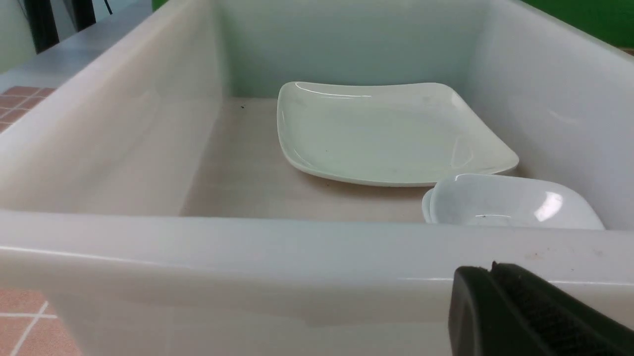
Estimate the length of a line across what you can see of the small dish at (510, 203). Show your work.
Actual size ≈ 12.9 cm
Edge pixels: (423, 198), (589, 203)
Apparent size = sqrt((589 - 423)^2 + (203 - 198)^2) = 166 px
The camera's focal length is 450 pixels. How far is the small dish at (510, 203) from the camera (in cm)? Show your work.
Distance = focal length * actual size / apparent size = 450 * 12.9 / 166 = 35.0 cm
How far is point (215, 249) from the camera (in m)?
0.141
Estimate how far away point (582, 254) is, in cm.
14.7
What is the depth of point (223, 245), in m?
0.143
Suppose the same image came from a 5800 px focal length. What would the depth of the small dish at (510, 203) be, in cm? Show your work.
Distance = focal length * actual size / apparent size = 5800 * 12.9 / 166 = 450.7 cm
